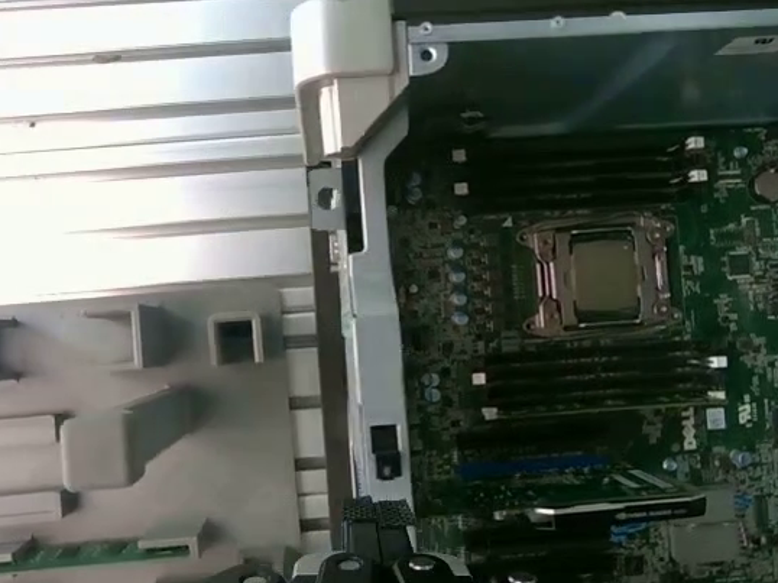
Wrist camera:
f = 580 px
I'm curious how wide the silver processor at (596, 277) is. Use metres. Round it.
Approx. 0.04 metres.

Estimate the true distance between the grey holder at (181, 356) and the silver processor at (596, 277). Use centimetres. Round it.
Approx. 27 centimetres.

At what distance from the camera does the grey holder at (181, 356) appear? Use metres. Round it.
Approx. 0.37 metres.

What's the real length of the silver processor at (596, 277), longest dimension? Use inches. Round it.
Approx. 2 inches.

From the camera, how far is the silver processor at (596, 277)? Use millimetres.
Approx. 355 millimetres.

